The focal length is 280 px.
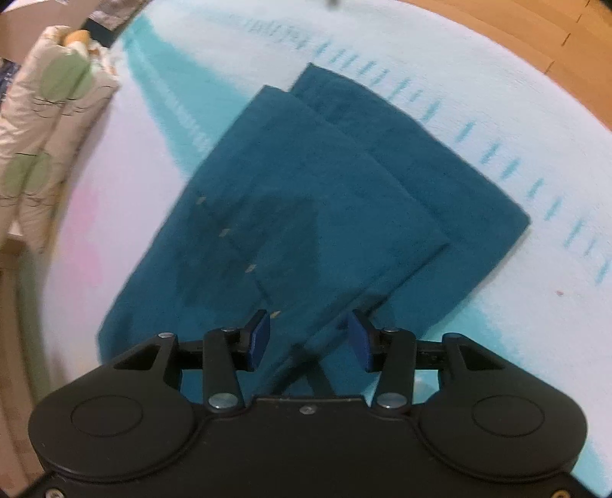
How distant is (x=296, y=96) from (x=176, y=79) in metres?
0.251

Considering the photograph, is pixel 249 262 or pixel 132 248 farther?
pixel 132 248

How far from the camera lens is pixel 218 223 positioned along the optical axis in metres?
0.240

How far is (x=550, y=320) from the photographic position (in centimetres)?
12.4

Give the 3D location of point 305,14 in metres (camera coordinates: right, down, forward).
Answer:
(-0.004, -0.280, 0.247)

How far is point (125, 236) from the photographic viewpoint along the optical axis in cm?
33.5

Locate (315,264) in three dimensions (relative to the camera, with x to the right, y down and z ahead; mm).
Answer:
(4, 7, 194)

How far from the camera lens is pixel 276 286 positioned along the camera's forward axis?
0.675 feet

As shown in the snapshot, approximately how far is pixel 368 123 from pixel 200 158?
0.182m

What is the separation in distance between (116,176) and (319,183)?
374mm

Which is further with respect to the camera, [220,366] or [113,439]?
[220,366]

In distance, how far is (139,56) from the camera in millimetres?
443

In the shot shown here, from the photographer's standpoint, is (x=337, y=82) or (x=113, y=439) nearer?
(x=113, y=439)

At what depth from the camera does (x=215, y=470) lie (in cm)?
3.7

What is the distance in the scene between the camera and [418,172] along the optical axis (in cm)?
17.2

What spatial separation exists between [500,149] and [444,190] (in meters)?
0.054

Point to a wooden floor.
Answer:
(536, 34)

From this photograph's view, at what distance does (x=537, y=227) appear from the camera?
0.135m
